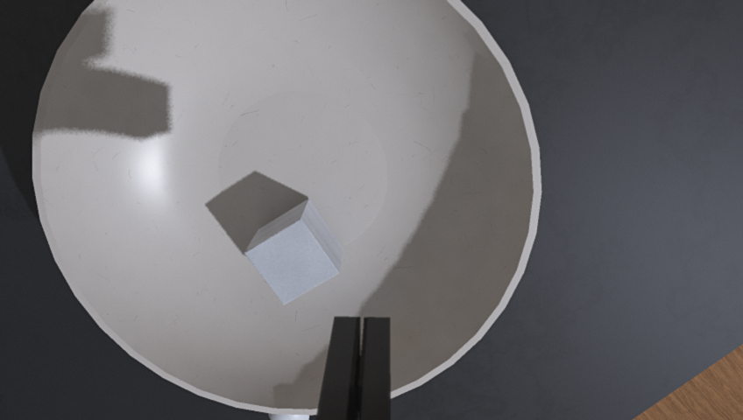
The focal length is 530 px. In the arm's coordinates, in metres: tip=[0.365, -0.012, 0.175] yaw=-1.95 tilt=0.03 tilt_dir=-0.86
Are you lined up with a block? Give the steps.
Block: at (295, 252)
Where the gripper would land: (369, 212)
Offset right in the picture: about -0.031 m
Offset up in the picture: about -0.008 m
Picture right, in the arm's axes = (cos(yaw), sin(yaw)) = (cos(-1.95), sin(-1.95)) = (-0.370, -0.929)
Picture up, in the arm's axes = (-sin(yaw), cos(yaw)) = (0.929, -0.370)
Move = offset right * picture right + offset up * picture up = -0.031 * (-0.370, -0.929) + (-0.008) * (0.929, -0.370) = (0.004, 0.032) m
Goal = tip + move = (0.365, -0.012) + (0.004, 0.032) = (0.369, 0.020) m
Distance to move = sqrt(0.004^2 + 0.032^2) = 0.032 m
Lined up (within 0.02 m)? 0.032 >= 0.02, so no
